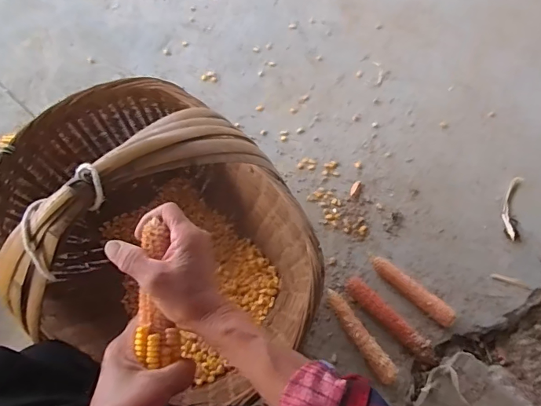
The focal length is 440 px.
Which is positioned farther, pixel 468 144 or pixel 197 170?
pixel 468 144

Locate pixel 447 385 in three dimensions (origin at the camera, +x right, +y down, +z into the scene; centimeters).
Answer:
(30.5, 31.4, 77.8)

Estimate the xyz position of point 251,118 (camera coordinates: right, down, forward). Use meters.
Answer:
(-0.043, -0.195, 1.018)

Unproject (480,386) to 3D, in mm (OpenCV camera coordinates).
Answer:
(369, 321, 789)

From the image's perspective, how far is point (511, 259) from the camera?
92.0 centimetres

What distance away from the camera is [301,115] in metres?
1.03

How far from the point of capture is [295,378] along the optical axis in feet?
1.17

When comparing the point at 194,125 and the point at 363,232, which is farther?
the point at 363,232

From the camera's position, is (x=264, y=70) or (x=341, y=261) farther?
(x=264, y=70)

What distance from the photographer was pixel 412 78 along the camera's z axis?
107.8 centimetres

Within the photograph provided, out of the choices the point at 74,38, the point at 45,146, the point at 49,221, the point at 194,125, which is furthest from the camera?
the point at 74,38

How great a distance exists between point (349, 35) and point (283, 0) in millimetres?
210

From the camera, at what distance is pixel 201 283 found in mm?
389

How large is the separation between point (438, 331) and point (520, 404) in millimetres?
172

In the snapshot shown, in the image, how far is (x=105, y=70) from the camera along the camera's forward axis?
1063 millimetres

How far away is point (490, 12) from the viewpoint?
1.16 meters

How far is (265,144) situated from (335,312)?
39.2 centimetres

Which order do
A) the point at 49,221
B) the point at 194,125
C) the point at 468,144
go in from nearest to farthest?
the point at 49,221 < the point at 194,125 < the point at 468,144

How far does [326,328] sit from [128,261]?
53.6 centimetres

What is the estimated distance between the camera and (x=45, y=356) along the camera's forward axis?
50.1 centimetres

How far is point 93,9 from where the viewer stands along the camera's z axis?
3.804ft

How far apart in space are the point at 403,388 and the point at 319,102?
24.85 inches

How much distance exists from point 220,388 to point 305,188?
43.3cm
